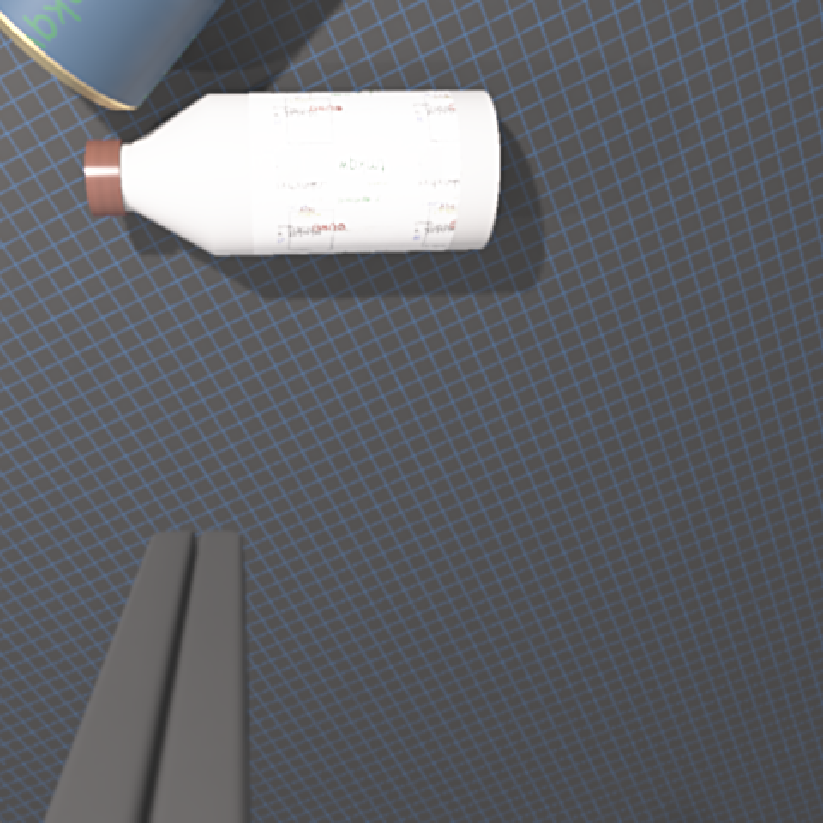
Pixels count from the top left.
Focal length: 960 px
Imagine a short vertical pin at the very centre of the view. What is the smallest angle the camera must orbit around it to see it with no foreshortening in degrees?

59

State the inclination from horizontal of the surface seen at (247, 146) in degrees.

35

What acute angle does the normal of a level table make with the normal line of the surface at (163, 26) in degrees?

44

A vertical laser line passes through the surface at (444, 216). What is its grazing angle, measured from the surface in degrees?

72

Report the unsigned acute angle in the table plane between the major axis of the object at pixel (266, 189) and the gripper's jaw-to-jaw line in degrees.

1

